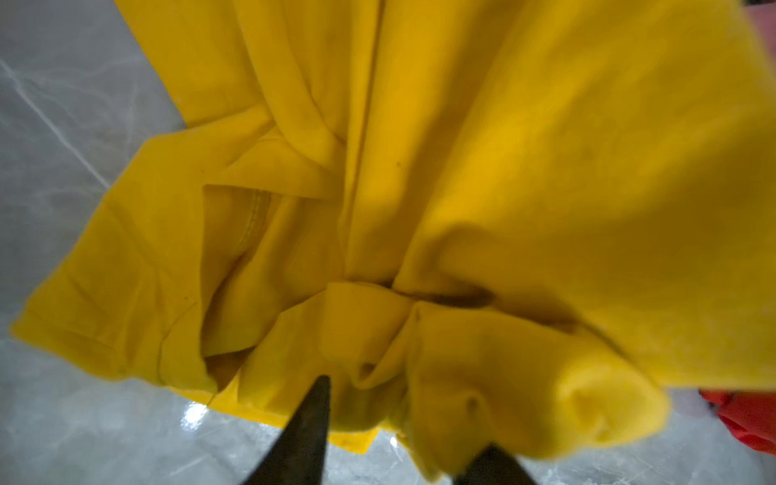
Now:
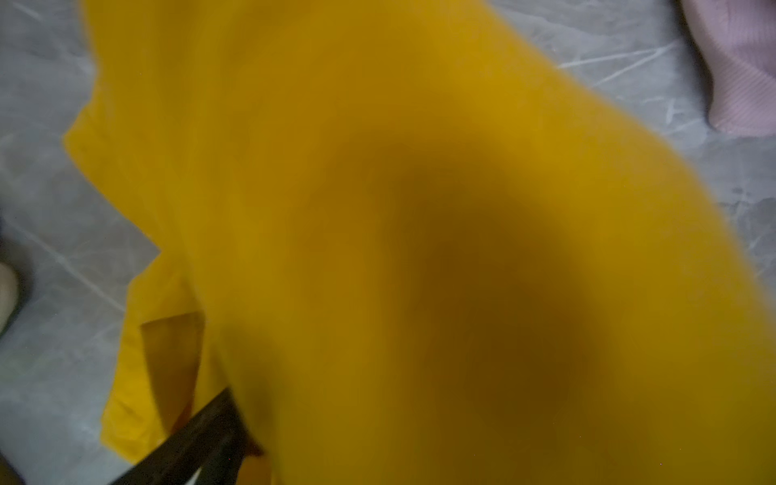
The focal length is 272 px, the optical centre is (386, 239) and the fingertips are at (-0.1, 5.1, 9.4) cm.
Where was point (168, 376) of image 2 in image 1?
[209, 253]
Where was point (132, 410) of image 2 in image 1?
[90, 297]
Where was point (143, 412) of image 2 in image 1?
[107, 304]
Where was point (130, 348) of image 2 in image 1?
[116, 218]
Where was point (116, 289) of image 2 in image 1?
[92, 145]
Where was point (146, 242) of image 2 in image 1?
[167, 105]
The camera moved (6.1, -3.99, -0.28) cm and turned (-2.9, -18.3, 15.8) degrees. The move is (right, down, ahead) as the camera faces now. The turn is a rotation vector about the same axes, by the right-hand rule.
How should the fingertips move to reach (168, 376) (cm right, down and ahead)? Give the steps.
Match in image 1: (209, 253)
Lens distortion: small
Without the rotation = (209, 253) rotated by (2.9, 18.3, -15.8) degrees = (321, 269)
Parallax in x = 321 - 168 = 153 px
Pixels from centre = 321 - 386 = -65 px
Depth = (focal length * move right - pixels from centre * move ahead) / parallax = (272 * 6.1 - (-65) * (-0.28)) / 153 = (1659.2 - 18.2) / 153 = 1641 / 153 = 10.7 cm
Right of the camera ~ -8.6 cm
Down from the camera ~ 5.1 cm
From the fingertips = (right, down, depth) - fingertips = (-8.6, 5.1, 10.7) - (-0.1, 5.1, 9.4) = (-8.5, 0.0, 1.3) cm
Between the fingers? no
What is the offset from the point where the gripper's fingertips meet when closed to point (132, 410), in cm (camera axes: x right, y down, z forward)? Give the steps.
Match in image 1: (90, 297)
Lens distortion: small
Without the rotation = (90, 297) rotated by (2.9, 18.3, -15.8) degrees = (253, 322)
Parallax in x = 253 - 132 = 121 px
Pixels from centre = 253 - 386 = -133 px
Depth = (focal length * move right - pixels from centre * move ahead) / parallax = (272 * 6.1 - (-133) * (-0.28)) / 121 = (1659.2 - 37.24) / 121 = 1621.96 / 121 = 13.4 cm
Right of the camera ~ -12.6 cm
Down from the camera ~ 7.9 cm
From the fingertips = (right, down, depth) - fingertips = (-12.6, 7.9, 13.4) - (-0.1, 5.1, 9.4) = (-12.5, 2.8, 4.0) cm
Between the fingers? no
